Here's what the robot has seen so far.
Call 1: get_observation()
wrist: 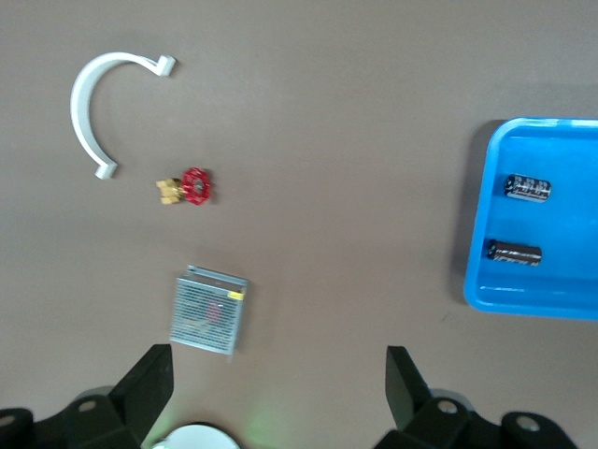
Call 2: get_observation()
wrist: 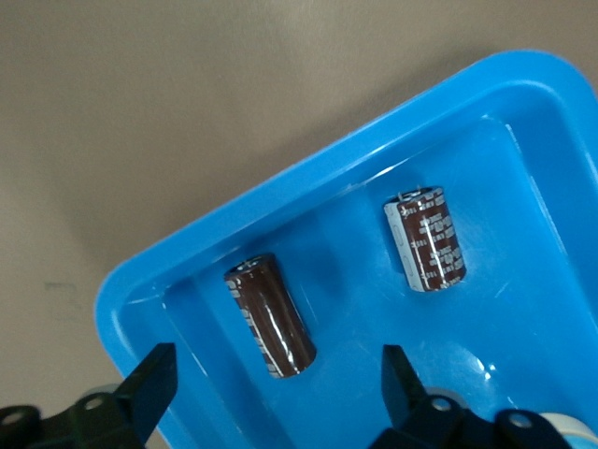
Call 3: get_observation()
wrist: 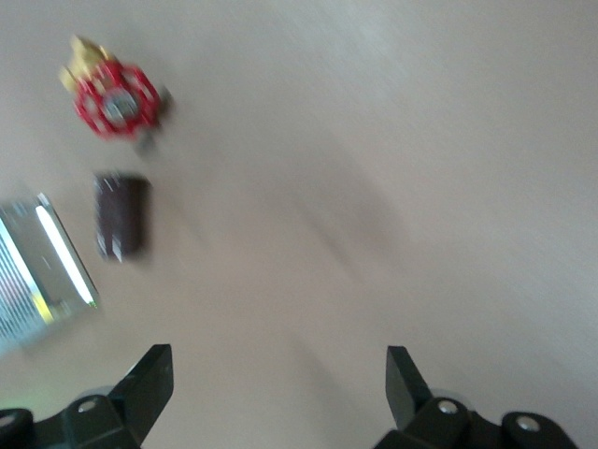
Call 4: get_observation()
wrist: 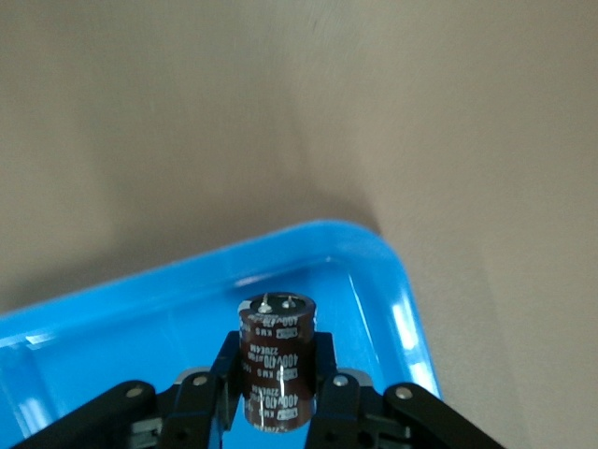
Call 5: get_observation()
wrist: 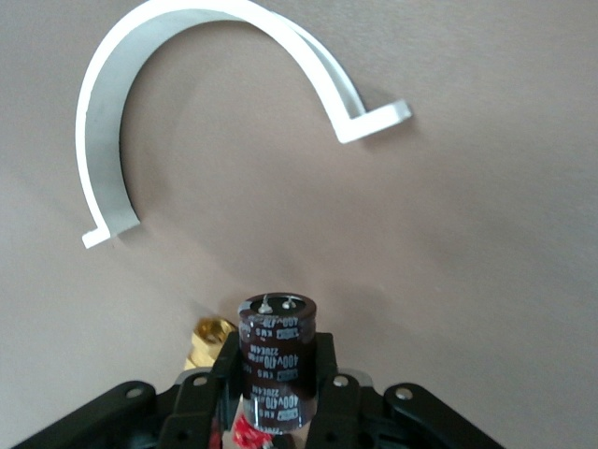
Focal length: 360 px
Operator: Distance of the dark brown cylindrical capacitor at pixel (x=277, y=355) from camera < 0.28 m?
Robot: Yes
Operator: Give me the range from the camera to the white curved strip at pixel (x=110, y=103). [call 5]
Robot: Around 0.20 m
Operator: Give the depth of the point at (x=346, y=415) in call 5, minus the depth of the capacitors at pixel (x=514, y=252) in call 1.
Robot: -0.39 m
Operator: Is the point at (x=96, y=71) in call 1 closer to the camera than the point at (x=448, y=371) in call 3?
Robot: No
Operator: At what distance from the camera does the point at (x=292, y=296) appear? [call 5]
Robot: Around 0.15 m
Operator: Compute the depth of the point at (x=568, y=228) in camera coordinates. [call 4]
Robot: Around 0.18 m
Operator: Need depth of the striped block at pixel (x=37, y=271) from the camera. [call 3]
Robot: Around 0.28 m
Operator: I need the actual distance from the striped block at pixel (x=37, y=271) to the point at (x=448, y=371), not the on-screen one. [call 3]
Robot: Around 0.31 m
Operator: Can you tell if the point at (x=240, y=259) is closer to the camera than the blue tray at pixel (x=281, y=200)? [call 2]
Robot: No
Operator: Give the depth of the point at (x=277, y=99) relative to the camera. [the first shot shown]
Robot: Around 0.49 m
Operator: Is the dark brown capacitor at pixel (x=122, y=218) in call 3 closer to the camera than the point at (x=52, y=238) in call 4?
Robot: No
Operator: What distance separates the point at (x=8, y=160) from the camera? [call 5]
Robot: Around 0.26 m
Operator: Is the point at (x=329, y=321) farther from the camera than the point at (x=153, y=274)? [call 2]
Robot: Yes
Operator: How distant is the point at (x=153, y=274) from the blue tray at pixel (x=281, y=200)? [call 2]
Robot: Around 0.08 m
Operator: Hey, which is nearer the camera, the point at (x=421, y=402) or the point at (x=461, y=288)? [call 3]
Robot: The point at (x=421, y=402)
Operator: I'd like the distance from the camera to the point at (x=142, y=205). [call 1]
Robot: Around 0.55 m
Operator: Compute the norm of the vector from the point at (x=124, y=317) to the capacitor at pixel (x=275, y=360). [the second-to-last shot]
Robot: Around 0.11 m
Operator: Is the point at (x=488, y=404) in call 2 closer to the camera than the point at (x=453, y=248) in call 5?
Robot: No
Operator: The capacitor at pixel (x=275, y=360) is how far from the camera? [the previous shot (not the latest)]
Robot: Around 0.13 m
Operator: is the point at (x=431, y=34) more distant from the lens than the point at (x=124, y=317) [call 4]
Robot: No
